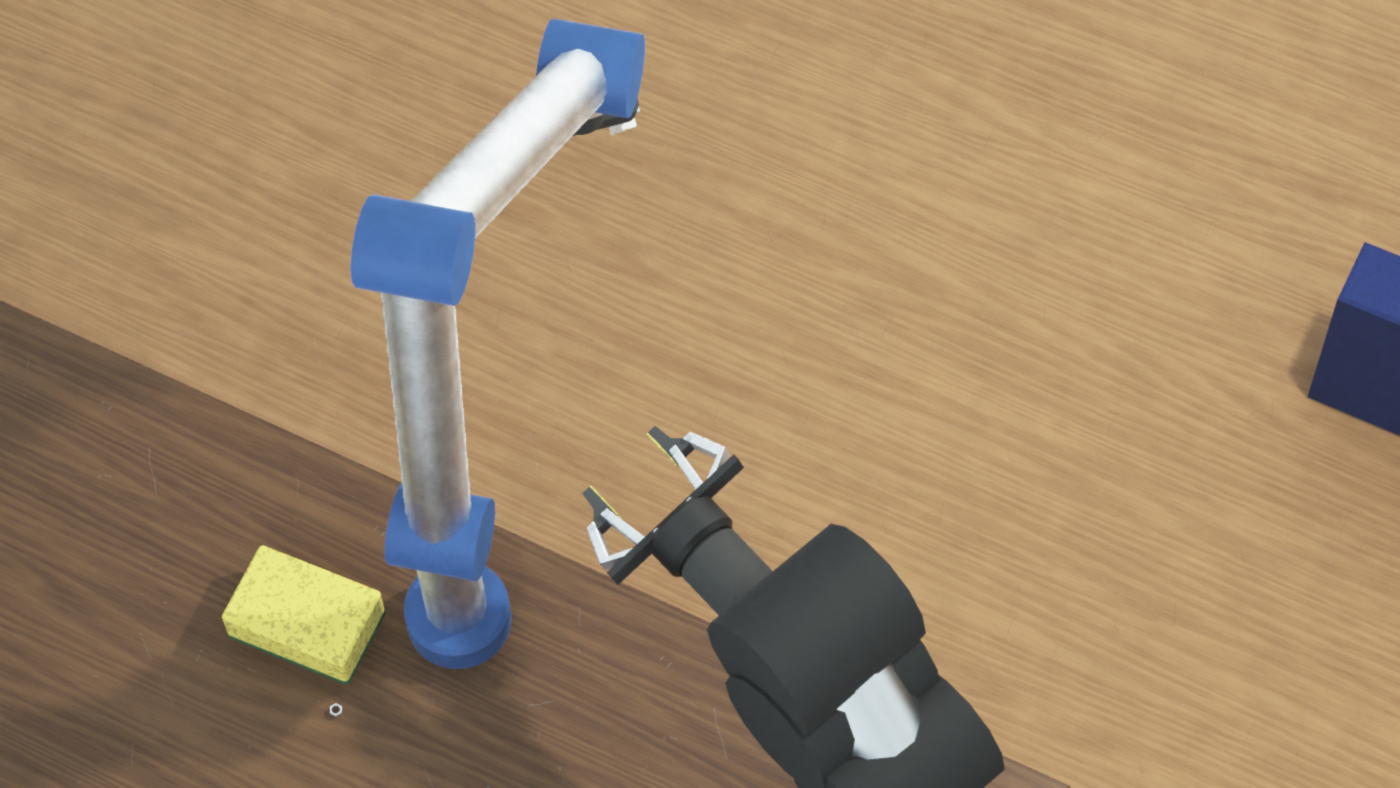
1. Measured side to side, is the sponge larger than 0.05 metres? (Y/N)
Y
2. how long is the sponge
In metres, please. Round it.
0.1 metres
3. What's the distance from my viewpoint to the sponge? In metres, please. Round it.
2.7 metres
